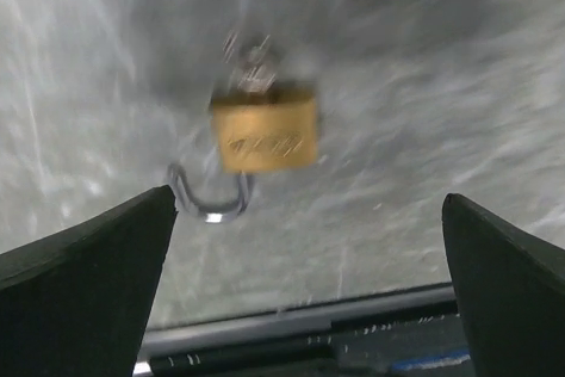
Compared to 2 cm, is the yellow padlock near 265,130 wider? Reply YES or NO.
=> YES
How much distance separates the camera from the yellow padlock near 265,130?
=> 16.9 cm
